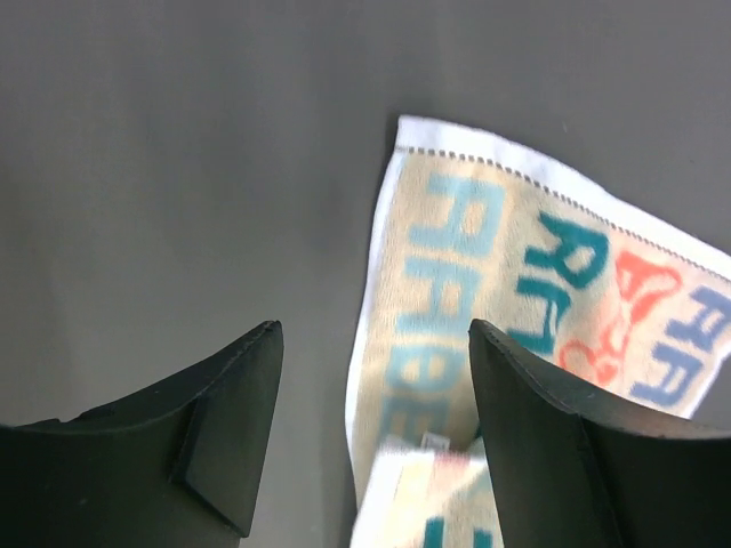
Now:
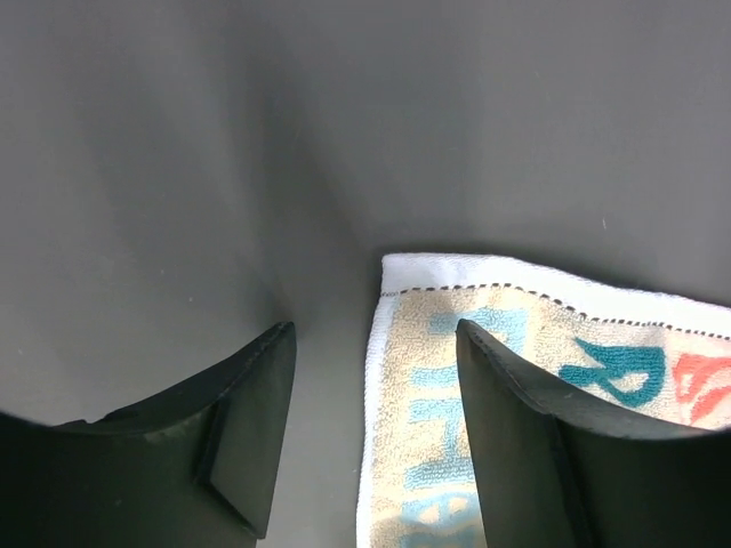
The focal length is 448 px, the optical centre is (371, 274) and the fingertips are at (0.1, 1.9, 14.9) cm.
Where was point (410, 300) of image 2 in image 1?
[415, 160]
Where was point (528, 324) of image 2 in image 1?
[503, 202]
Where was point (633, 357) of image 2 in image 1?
[583, 235]
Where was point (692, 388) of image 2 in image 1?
[631, 287]
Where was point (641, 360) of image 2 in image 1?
[589, 238]
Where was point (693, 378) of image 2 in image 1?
[632, 277]
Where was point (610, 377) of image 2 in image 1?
[565, 255]
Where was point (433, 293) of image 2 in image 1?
[433, 156]
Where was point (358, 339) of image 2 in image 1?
[371, 186]
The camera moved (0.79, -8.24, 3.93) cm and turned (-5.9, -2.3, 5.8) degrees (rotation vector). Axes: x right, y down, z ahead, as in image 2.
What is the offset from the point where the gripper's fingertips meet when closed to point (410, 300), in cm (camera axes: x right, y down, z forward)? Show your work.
Same point in image 1: (415, 160)
Lens distortion: small
Without the rotation = (415, 160) rotated by (5.9, 2.3, -5.8) degrees = (420, 104)
Shift in y = 104 - 300 = -196 px
Pixels from centre = 104 - 274 = -170 px
Depth = (focal length · move down - pixels from centre · move ahead) / shift = (448 · (-8.24) - (-170) · 3.93) / (-196) = (-3691.52 - (-668.1)) / (-196) = -3023.42 / (-196) = 15.4 cm
Right of the camera = (x - centre x) · depth / focal length = (410 - 371) · 15.4 / 448 = 1.3 cm
Down from the camera = (y - centre y) · depth / focal length = (300 - 274) · 15.4 / 448 = 0.9 cm
Offset = (right, down, depth) - fingertips = (1.3, 0.9, 15.4) - (0.1, 1.9, 14.9) = (1.2, -1.0, 0.5) cm
Between the fingers? maybe
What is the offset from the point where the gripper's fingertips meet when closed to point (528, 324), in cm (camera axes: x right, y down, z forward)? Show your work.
Same point in image 1: (503, 202)
Lens distortion: small
Without the rotation = (503, 202) rotated by (5.9, 2.3, -5.8) degrees = (516, 138)
Shift in y = 138 - 324 = -186 px
Pixels from centre = 138 - 274 = -136 px
Depth = (focal length · move down - pixels from centre · move ahead) / shift = (448 · (-8.24) - (-136) · 3.93) / (-186) = (-3691.52 - (-534.48)) / (-186) = -3157.04 / (-186) = 17.0 cm
Right of the camera = (x - centre x) · depth / focal length = (528 - 371) · 17.0 / 448 = 6.0 cm
Down from the camera = (y - centre y) · depth / focal length = (324 - 274) · 17.0 / 448 = 1.9 cm
Offset = (right, down, depth) - fingertips = (6.0, 1.9, 17.0) - (0.1, 1.9, 14.9) = (5.9, 0.0, 2.1) cm
Between the fingers? no
